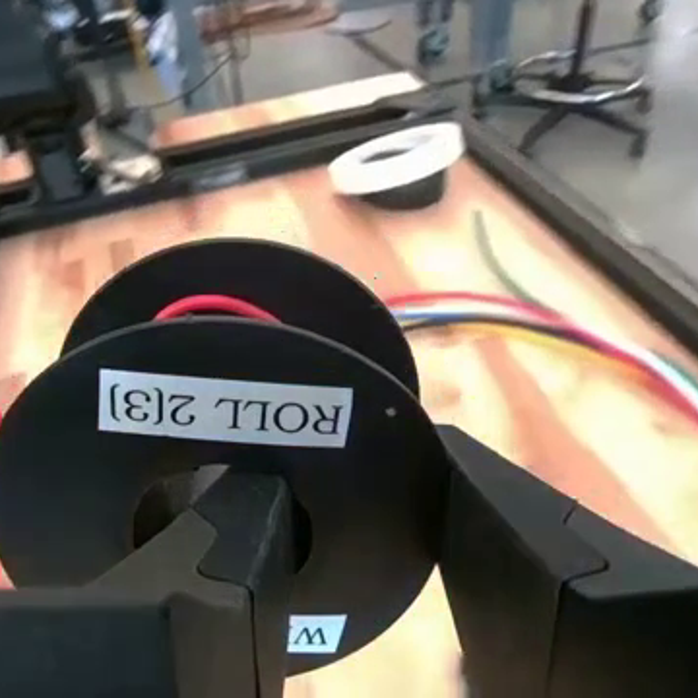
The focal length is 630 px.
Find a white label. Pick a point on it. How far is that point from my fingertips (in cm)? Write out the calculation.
Where the fingertips would meet: at (369, 455), depth ≈ 10.9 cm
White label: at (159, 406), depth ≈ 8.3 cm
Forward = object depth − fingertip depth = 8.3 − 10.9 = -2.6 cm
Right of the fingertips ≈ -3.0 cm
Down from the fingertips ≈ -1.1 cm
Distance = √(forward² + right² + down²) = √((-2.6)² + (-3.0)² + (-1.1)²) = 4.1 cm
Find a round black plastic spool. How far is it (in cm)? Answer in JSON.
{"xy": [72, 472], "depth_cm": 8.7}
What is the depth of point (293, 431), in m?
0.085
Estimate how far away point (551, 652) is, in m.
0.063
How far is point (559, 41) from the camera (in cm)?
277.3
